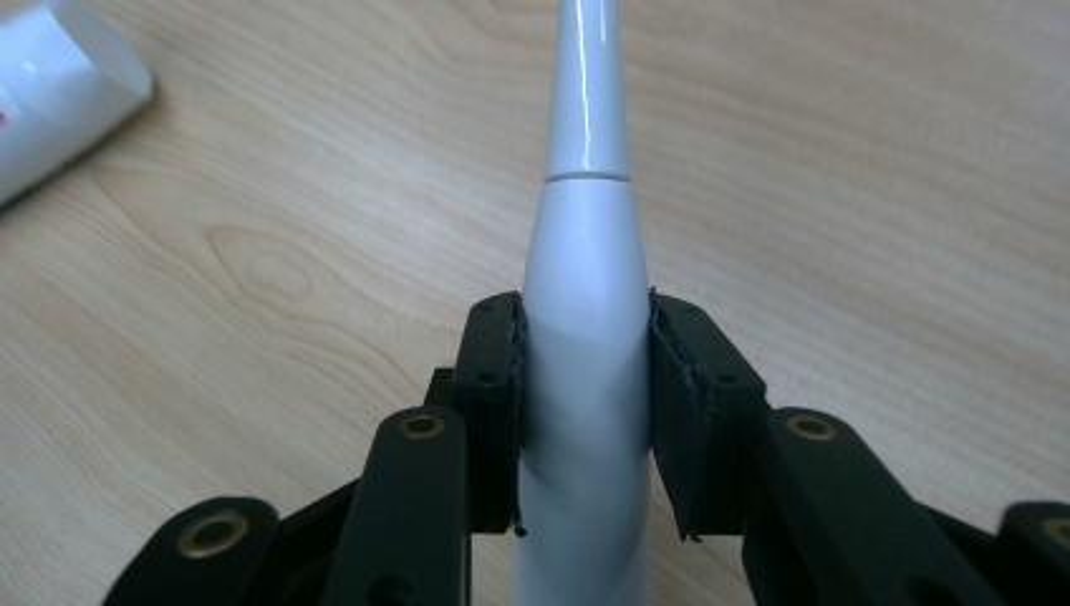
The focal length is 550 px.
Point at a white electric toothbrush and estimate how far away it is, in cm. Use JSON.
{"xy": [581, 266], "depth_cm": 9.2}
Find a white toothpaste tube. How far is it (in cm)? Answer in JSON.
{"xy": [56, 97], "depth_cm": 17.4}
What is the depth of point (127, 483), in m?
0.17
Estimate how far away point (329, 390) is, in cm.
16.8
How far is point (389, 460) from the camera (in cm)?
6.4
